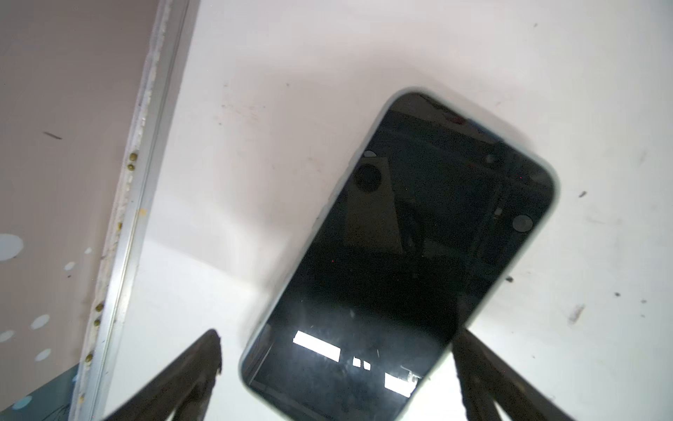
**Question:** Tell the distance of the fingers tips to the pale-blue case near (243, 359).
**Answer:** ~56 mm

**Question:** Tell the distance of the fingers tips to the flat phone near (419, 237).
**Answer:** ~53 mm

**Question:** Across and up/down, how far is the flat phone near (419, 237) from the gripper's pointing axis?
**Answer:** right by 37 mm, then up by 31 mm

